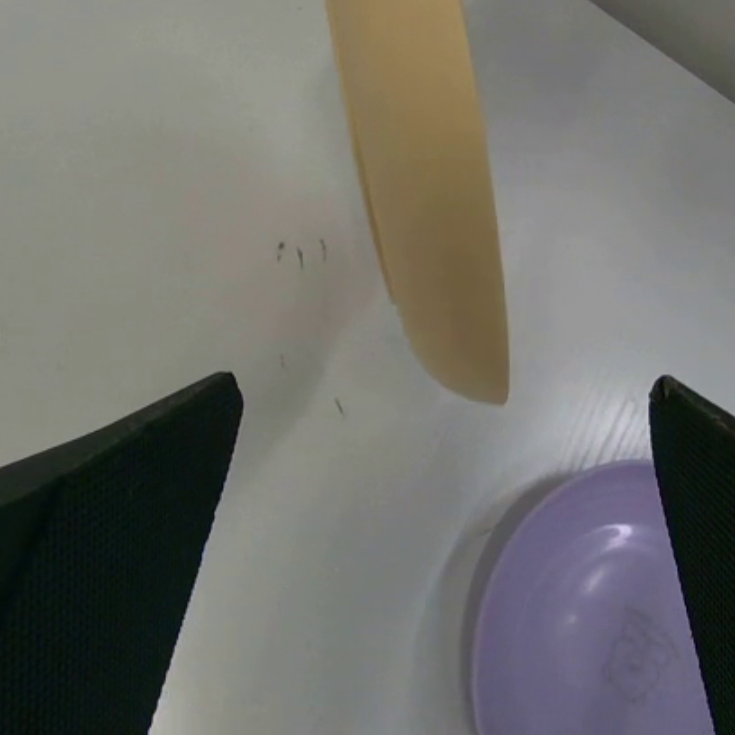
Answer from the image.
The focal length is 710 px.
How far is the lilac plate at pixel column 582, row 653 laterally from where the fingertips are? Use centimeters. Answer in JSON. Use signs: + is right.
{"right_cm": 6.2}

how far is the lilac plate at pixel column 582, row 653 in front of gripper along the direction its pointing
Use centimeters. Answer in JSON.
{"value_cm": 0.8}

